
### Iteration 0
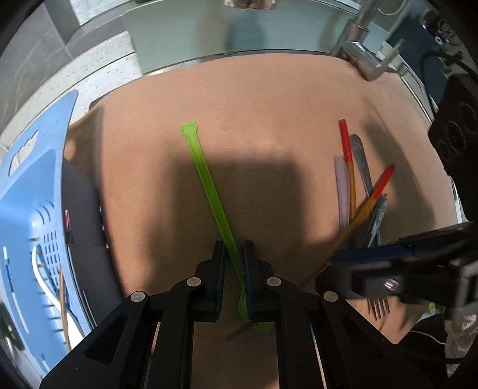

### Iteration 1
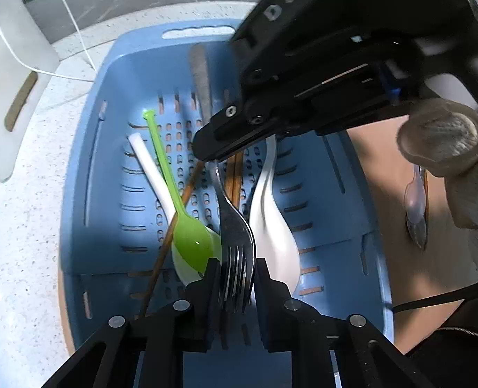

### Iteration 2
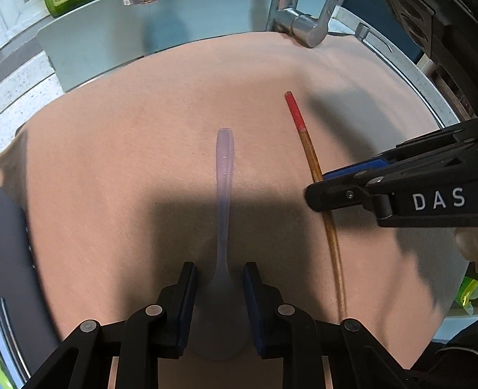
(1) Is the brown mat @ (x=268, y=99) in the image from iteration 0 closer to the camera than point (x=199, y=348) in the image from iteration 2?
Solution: no
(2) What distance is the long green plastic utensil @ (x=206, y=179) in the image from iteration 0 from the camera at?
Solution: 13.3 centimeters
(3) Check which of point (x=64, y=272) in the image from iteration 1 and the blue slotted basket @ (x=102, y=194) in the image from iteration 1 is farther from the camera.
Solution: the blue slotted basket @ (x=102, y=194) in the image from iteration 1
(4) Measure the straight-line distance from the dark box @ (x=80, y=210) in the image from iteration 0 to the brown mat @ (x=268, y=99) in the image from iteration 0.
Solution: 18.7 centimeters
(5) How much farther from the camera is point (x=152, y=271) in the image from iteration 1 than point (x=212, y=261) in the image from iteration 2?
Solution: 2.7 centimeters
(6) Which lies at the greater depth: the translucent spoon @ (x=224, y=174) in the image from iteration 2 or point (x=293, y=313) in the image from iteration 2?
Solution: the translucent spoon @ (x=224, y=174) in the image from iteration 2
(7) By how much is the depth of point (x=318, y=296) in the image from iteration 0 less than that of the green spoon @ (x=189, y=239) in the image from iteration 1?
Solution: 7.0 centimeters
